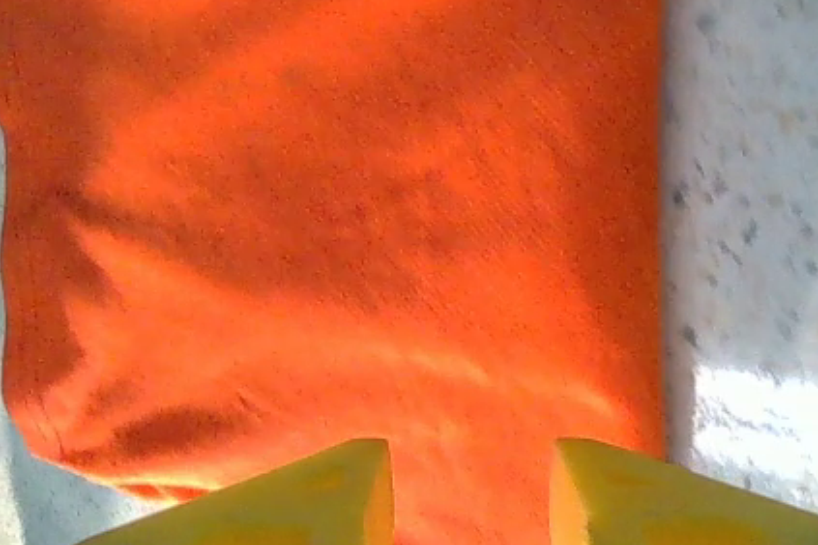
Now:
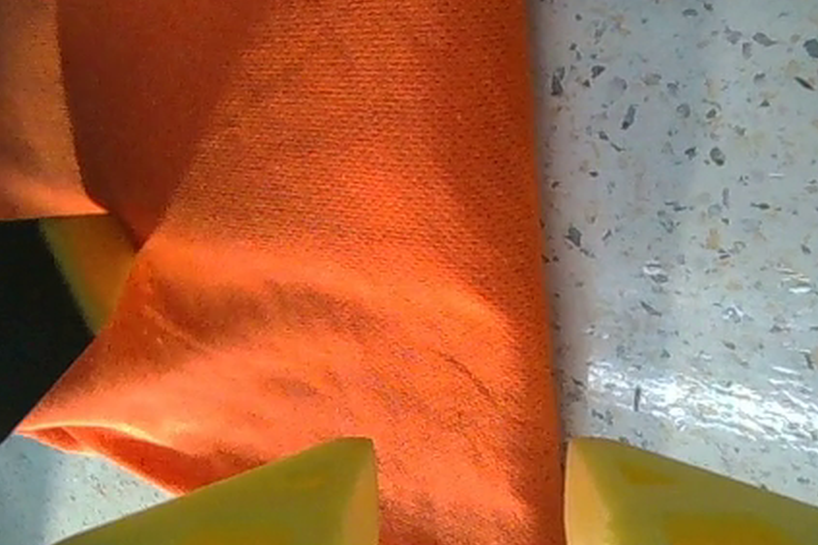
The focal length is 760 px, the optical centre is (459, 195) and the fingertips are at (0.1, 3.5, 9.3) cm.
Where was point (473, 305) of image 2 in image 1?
[591, 396]
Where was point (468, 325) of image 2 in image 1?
[585, 414]
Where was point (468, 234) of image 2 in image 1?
[593, 335]
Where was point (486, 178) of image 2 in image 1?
[613, 284]
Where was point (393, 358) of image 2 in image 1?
[505, 441]
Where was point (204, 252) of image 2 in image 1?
[315, 337]
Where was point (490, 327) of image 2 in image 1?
[606, 417]
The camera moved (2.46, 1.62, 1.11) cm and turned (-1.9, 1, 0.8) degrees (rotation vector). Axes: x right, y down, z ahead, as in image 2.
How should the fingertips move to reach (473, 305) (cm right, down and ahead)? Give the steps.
Same point in image 1: (591, 396)
Lens distortion: small
Corrected for the turn = (591, 396) rotated by (1.9, -1, -0.8) degrees = (579, 367)
Shift in x = 579 − 473 = 106 px
Pixels from centre = 579 − 459 = 120 px
Depth = (focal length × move right − pixels from centre × move ahead) / shift = (760 × 2.46 − 120 × 1.11) / 106 = (1869.6 − 133.2) / 106 = 1736.4 / 106 = 16.4 cm
Right of the camera = (x − centre x) × depth / focal length = (473 − 459) × 16.4 / 760 = 0.3 cm
Down from the camera = (y − centre y) × depth / focal length = (305 − 195) × 16.4 / 760 = 2.4 cm
Offset = (right, down, depth) − fingertips = (0.3, 2.4, 16.4) − (0.1, 3.5, 9.3) = (0.2, -1.1, 7.1) cm
Would the fingertips close on that exact spot? no
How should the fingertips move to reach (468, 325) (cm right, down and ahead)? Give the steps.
Same point in image 1: (585, 414)
Lens distortion: small
Corrected for the turn = (585, 414) rotated by (1.9, -1, -0.8) degrees = (573, 385)
Shift in x = 573 − 468 = 105 px
Pixels from centre = 573 − 459 = 114 px
Depth = (focal length × move right − pixels from centre × move ahead) / shift = (760 × 2.46 − 114 × 1.11) / 105 = (1869.6 − 126.54) / 105 = 1743.06 / 105 = 16.6 cm
Right of the camera = (x − centre x) × depth / focal length = (468 − 459) × 16.6 / 760 = 0.2 cm
Down from the camera = (y − centre y) × depth / focal length = (325 − 195) × 16.6 / 760 = 2.8 cm
Offset = (right, down, depth) − fingertips = (0.2, 2.8, 16.6) − (0.1, 3.5, 9.3) = (0.1, -0.7, 7.3) cm
Would the fingertips close on that exact spot? no
